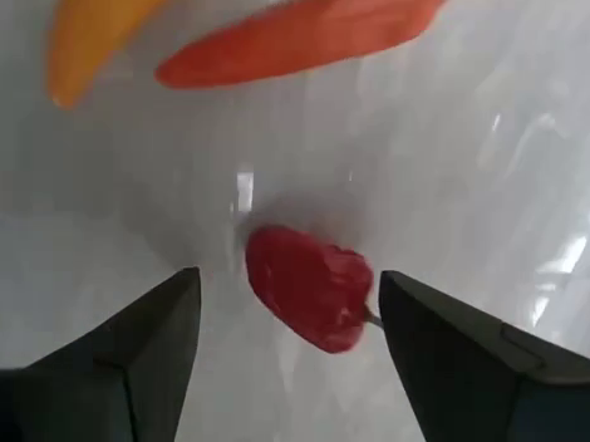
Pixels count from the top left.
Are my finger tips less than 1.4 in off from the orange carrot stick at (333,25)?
no

